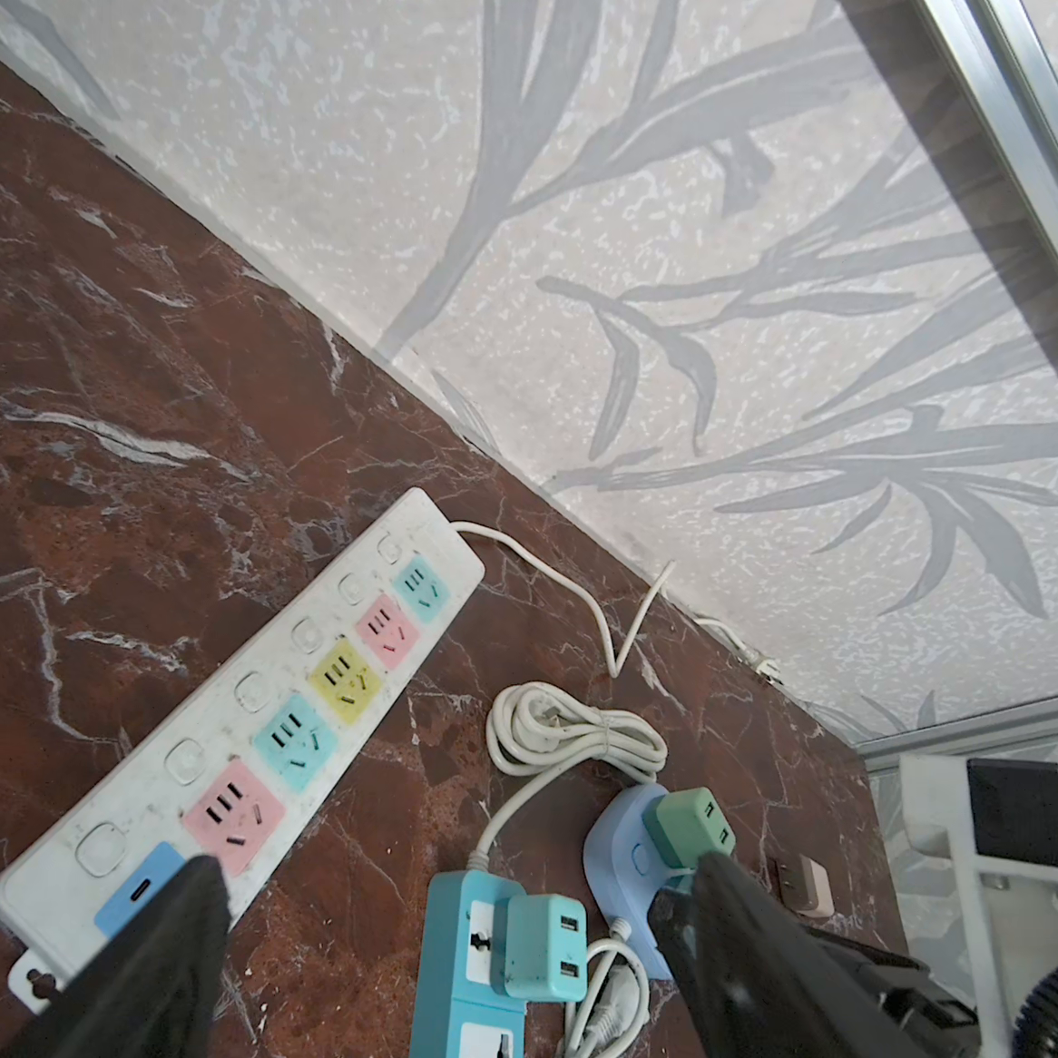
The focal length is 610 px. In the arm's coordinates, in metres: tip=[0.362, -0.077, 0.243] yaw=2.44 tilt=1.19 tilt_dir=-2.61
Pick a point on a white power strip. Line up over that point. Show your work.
White power strip: pixel (223, 784)
Spot straight below the gripper: (82, 959)
Error right in the image ≈ 0.032 m
Error up in the image ≈ 0.061 m
Image right, in the arm's axes = (cos(yaw), sin(yaw)) = (cos(2.44), sin(2.44)) = (-0.764, 0.645)
Image up, in the arm's axes = (-sin(yaw), cos(yaw)) = (-0.645, -0.764)
Move = error right × image right + error up × image up = 0.032 × (-0.764, 0.645) + 0.061 × (-0.645, -0.764) = (-0.064, -0.026) m
Goal = tip + move = (0.362, -0.077) + (-0.064, -0.026) = (0.298, -0.103) m
Length of the move = √((-0.064)² + (-0.026)²) = 0.069 m
Lined up to begin with (within 0.02 m)? 0.069 ≥ 0.02, so no
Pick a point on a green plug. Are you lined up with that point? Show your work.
Green plug: pixel (683, 822)
Spot straight below the gripper: (82, 959)
Error right in the image ≈ 0.334 m
Error up in the image ≈ 0.076 m
Image right, in the arm's axes = (cos(yaw), sin(yaw)) = (cos(2.44), sin(2.44)) = (-0.764, 0.645)
Image up, in the arm's axes = (-sin(yaw), cos(yaw)) = (-0.645, -0.764)
Move = error right × image right + error up × image up = 0.334 × (-0.764, 0.645) + 0.076 × (-0.645, -0.764) = (-0.304, 0.157) m
Goal = tip + move = (0.362, -0.077) + (-0.304, 0.157) = (0.058, 0.080) m
Length of the move = √((-0.304)² + 0.157²) = 0.342 m
Lined up (within 0.02 m)? 0.342 ≥ 0.02, so no
